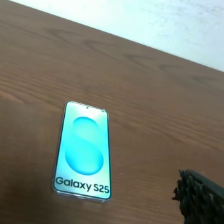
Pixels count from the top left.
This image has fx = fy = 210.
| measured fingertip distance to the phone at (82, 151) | 7 in. |
